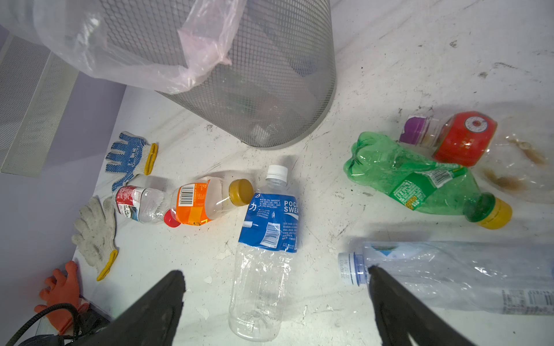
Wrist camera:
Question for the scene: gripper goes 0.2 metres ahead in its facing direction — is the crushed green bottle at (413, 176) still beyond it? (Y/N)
N
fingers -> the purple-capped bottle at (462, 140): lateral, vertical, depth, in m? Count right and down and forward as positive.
(0.189, -0.023, 0.119)
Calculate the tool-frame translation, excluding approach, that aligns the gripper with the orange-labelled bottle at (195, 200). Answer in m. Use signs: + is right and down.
(-0.139, 0.121)
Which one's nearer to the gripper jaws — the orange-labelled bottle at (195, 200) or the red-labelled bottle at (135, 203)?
orange-labelled bottle
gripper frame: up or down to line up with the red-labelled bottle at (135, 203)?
down
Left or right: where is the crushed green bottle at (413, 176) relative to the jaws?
right
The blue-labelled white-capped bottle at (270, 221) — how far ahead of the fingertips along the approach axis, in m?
0.139
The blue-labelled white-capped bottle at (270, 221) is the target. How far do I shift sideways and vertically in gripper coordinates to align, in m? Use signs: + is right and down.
(-0.002, 0.089)
